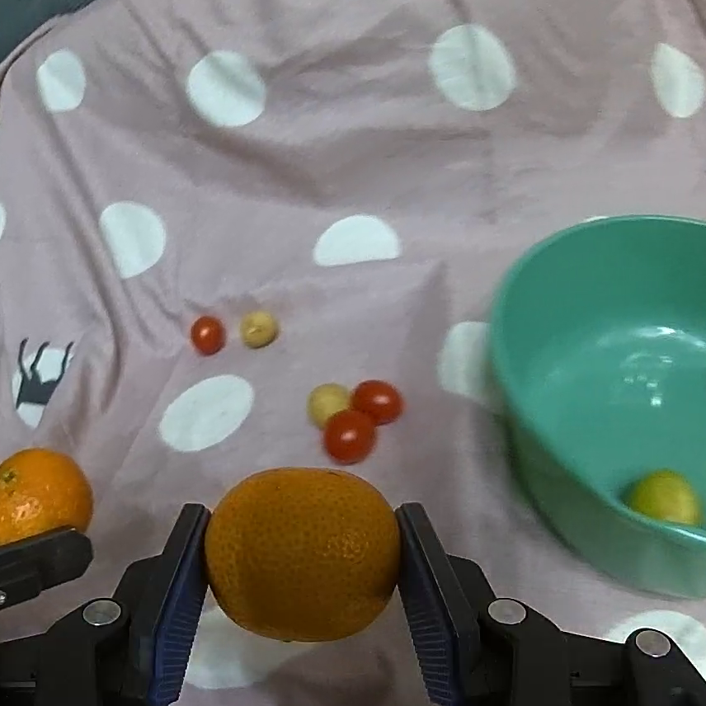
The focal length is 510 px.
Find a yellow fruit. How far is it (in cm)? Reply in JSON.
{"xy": [298, 543], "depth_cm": 9.7}
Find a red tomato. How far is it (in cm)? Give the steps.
Position in the image: (349, 431)
Endpoints: (323, 437), (375, 437)
Span in the image = 375 - 323 = 52 px
Real span ≈ 2.7 cm
Depth = focal length · real span / span in the image = 510 · 2.7 / 52 = 26.5 cm
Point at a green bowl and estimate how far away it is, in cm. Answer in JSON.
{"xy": [624, 327], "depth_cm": 25.4}
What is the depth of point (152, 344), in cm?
41.3
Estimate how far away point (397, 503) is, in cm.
23.9
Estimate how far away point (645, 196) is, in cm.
32.9
